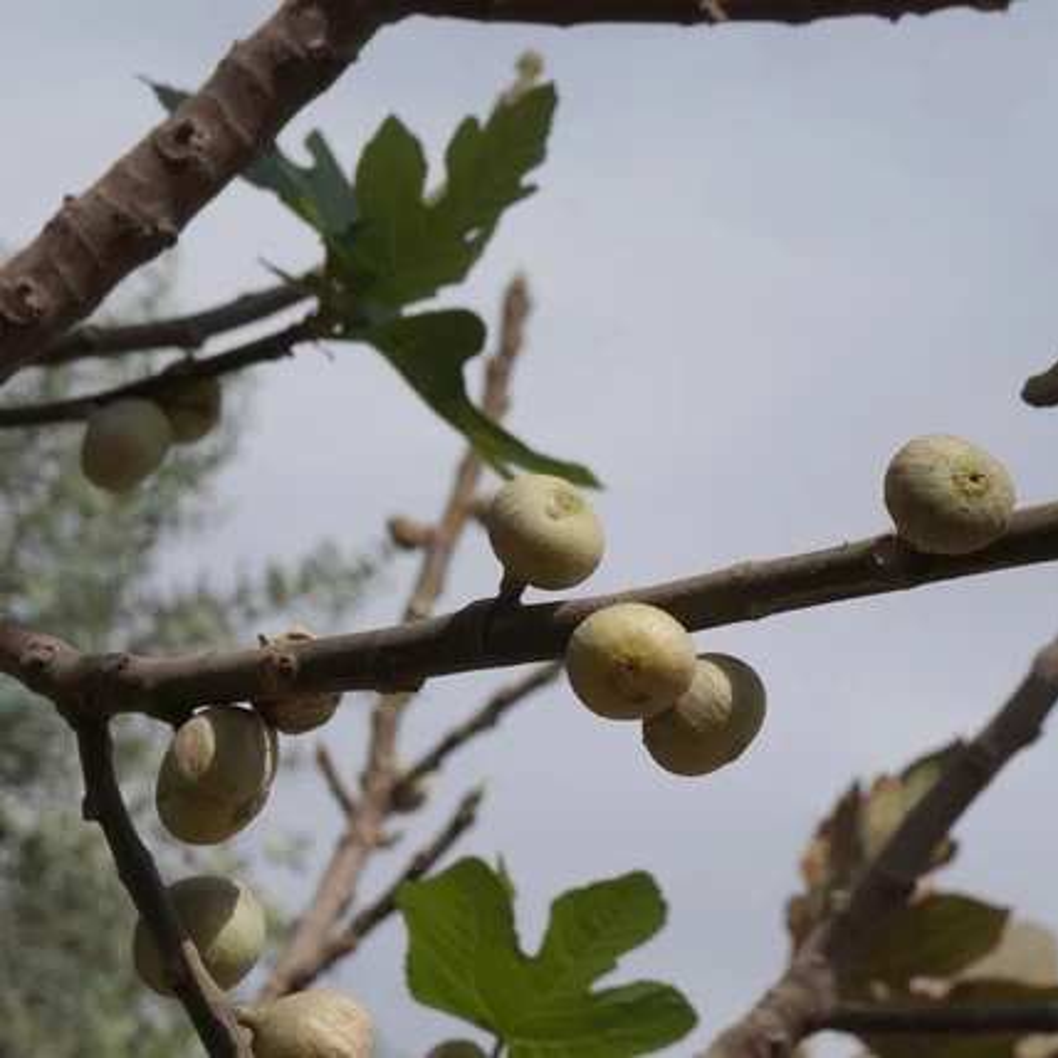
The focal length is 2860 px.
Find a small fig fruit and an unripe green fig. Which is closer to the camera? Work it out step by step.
Small fig fruit: pixel (947, 495), depth ≈ 65.6 cm
Unripe green fig: pixel (216, 774), depth ≈ 72.3 cm
Comparison: 65.6 < 72.3
Closer: small fig fruit
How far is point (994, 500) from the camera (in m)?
0.661
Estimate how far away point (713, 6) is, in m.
1.023
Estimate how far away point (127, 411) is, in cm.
101.0
